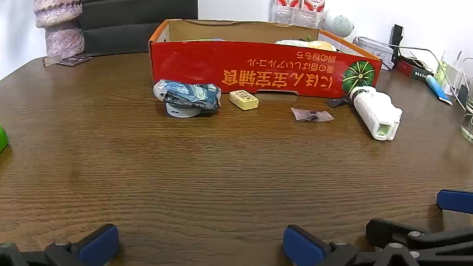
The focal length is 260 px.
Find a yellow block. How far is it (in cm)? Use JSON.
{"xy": [244, 99], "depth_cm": 28.2}
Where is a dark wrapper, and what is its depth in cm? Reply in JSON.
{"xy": [339, 101], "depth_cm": 30.7}
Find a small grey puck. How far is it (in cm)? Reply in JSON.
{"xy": [182, 111], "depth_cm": 26.7}
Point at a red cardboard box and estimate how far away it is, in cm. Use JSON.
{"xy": [249, 71], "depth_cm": 29.9}
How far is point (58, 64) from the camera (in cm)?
48.1
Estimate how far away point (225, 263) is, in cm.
14.2
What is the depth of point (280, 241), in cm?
15.3
